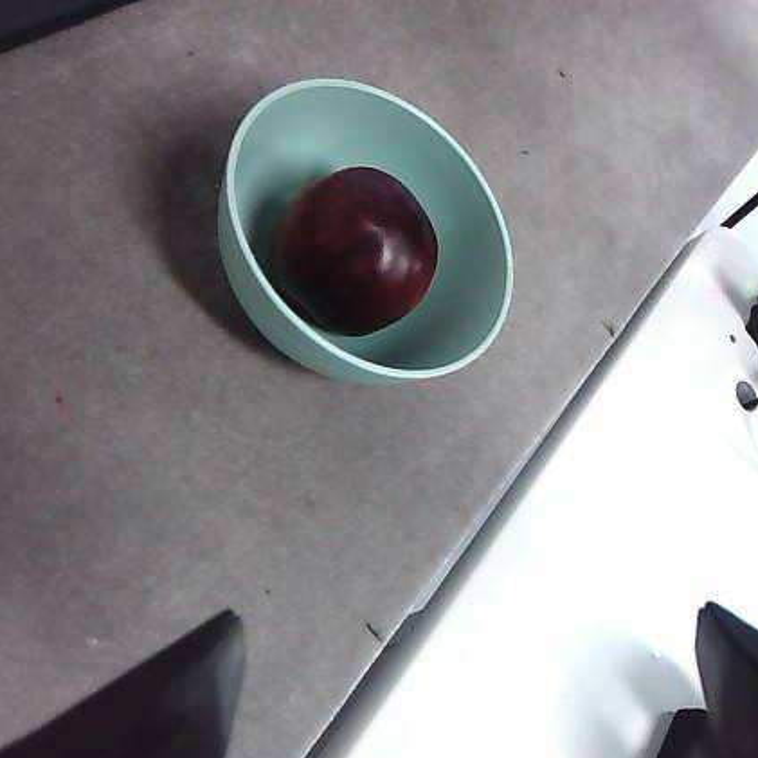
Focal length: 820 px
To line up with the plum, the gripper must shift left.
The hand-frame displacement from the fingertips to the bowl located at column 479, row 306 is 2mm to the right, 3mm up and 225mm forward.
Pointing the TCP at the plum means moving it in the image up.
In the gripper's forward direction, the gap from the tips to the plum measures 196mm.
